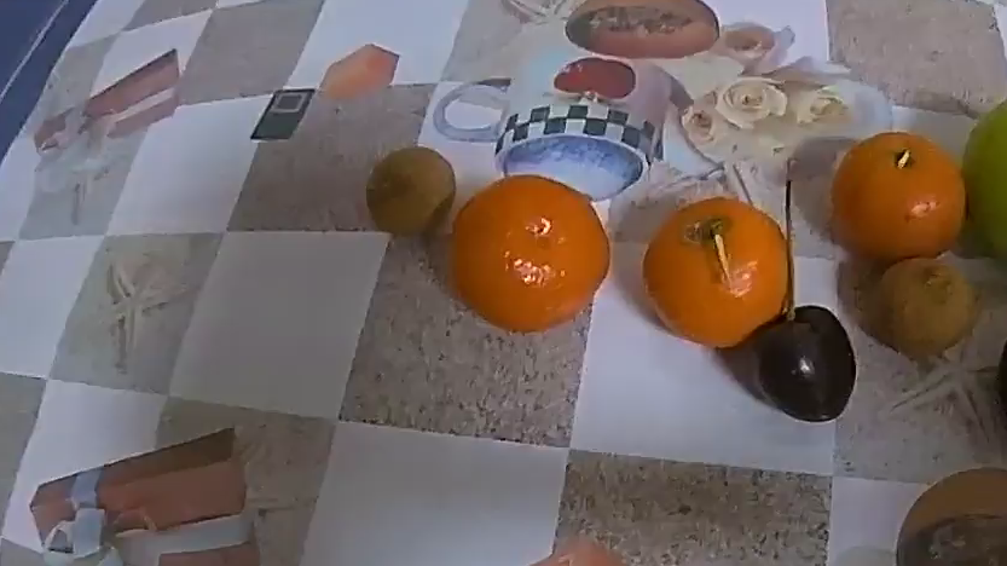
Can you estimate how wide the orange at (531,244) actually is?
[A] 3.9 cm [B] 2.2 cm
A
